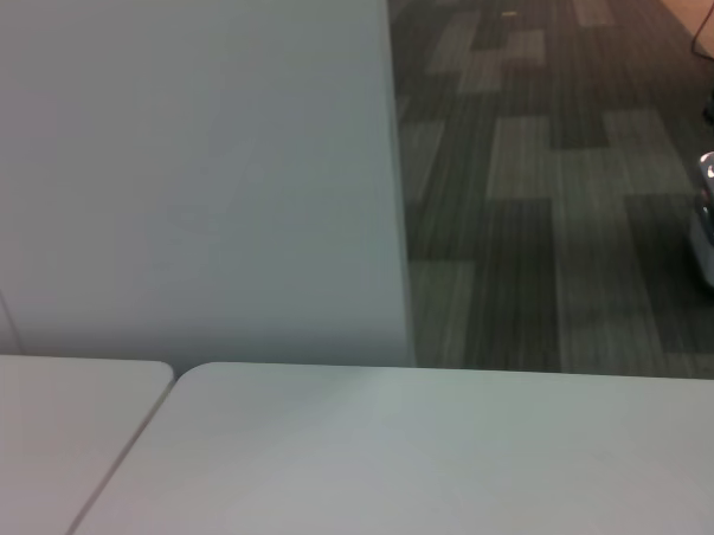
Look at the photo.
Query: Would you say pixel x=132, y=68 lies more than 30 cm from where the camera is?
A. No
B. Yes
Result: B.
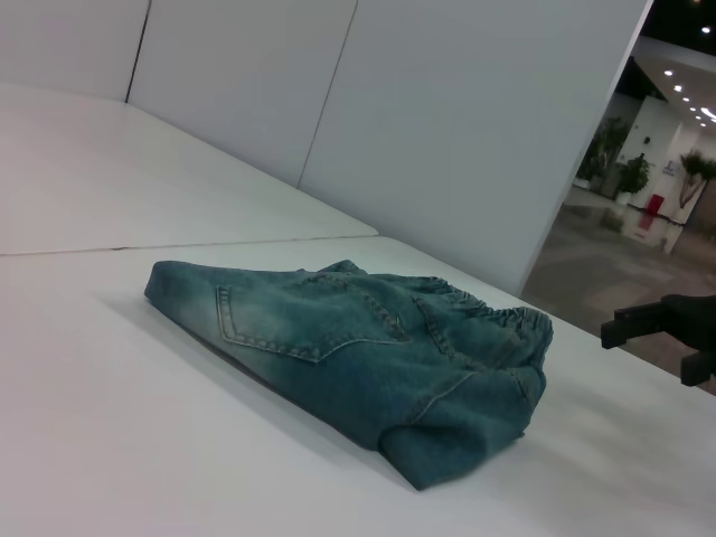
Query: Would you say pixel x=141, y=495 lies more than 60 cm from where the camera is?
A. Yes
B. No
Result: B.
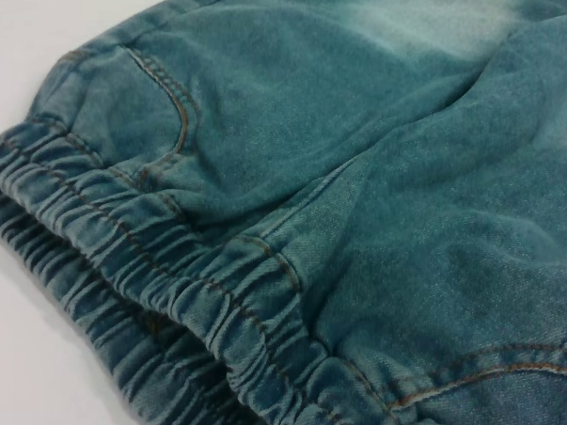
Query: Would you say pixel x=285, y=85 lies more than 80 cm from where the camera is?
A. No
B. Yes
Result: A.
